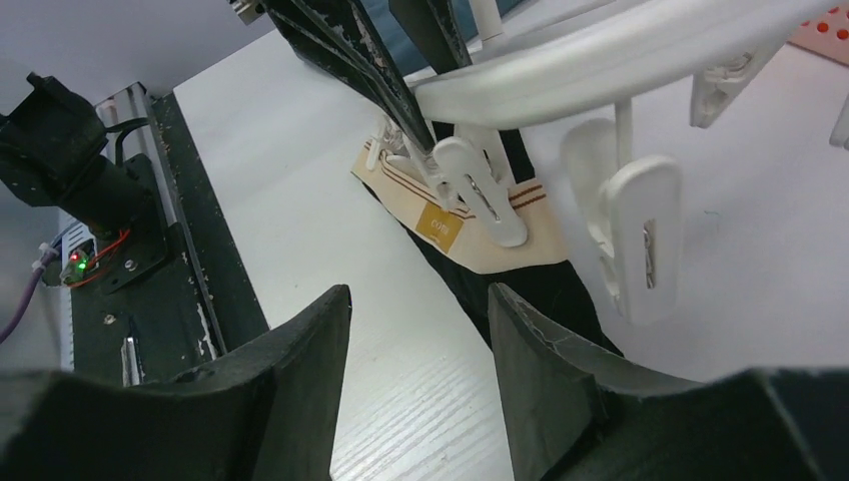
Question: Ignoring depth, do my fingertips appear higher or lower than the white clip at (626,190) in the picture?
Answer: lower

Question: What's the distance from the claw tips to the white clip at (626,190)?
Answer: 3.0 inches

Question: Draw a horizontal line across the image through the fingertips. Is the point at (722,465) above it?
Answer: no

